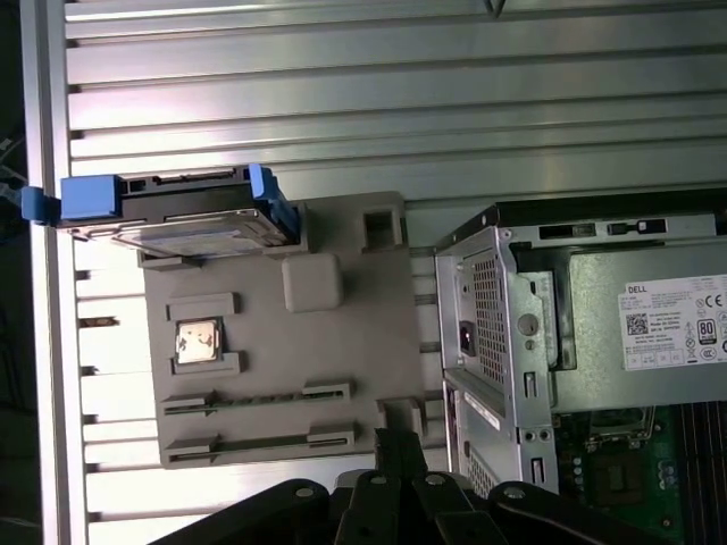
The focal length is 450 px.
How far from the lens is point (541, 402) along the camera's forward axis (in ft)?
0.656

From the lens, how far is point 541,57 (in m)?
0.386

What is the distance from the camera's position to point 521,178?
381 mm

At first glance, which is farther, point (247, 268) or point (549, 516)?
point (247, 268)

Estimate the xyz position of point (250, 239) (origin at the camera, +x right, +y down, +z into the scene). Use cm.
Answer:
(-7.3, -2.6, 29.1)

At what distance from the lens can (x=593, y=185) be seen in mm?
382

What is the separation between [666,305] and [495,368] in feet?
0.316

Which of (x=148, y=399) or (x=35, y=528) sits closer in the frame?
(x=148, y=399)

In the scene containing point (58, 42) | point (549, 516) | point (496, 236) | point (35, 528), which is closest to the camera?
point (549, 516)

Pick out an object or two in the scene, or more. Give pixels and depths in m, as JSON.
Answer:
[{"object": "disk", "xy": [183, 227], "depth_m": 0.238}, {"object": "grey tray", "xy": [274, 363], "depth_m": 0.365}]

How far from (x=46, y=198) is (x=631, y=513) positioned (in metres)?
0.451

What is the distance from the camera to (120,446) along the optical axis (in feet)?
1.208

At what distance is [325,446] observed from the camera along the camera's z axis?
1.127 ft

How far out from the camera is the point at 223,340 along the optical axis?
14.32 inches

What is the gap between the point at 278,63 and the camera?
1.254 ft

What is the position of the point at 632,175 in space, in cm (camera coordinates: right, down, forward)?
(23.1, -8.9, 38.3)

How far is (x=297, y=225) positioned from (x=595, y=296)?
203 millimetres

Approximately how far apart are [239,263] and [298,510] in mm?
289
